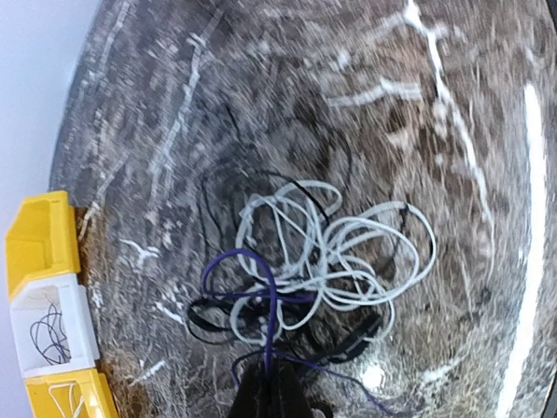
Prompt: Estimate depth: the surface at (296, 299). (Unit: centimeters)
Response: 22.2 cm.

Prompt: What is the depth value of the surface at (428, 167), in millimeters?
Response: It's roughly 188 mm from the lens.

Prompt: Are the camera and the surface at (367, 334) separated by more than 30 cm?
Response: No

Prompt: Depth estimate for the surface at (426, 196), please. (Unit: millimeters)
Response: Roughly 187 mm.

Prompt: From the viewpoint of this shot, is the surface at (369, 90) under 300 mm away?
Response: Yes

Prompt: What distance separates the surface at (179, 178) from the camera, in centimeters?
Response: Estimated at 29.5 cm.

